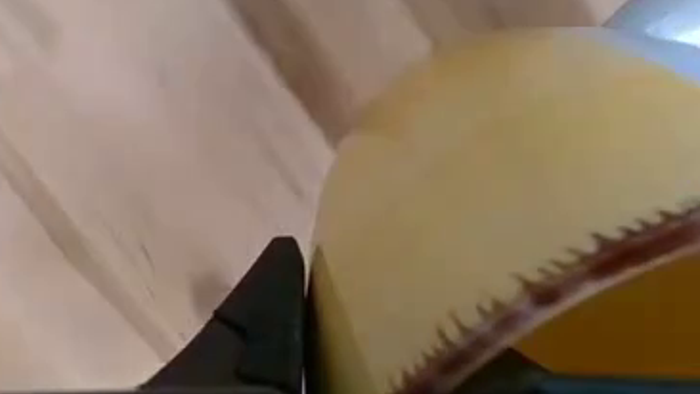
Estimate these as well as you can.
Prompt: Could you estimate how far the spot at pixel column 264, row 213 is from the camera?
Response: Around 20.7 centimetres.

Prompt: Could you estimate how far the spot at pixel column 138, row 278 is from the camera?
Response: Around 21.2 centimetres.

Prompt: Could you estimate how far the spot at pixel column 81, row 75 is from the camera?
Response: Around 18.9 centimetres.

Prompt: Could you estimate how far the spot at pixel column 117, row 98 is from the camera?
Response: Around 19.2 centimetres.

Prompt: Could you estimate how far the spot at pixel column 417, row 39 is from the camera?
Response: Around 19.2 centimetres.

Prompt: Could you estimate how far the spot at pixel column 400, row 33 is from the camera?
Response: Around 19.1 centimetres.

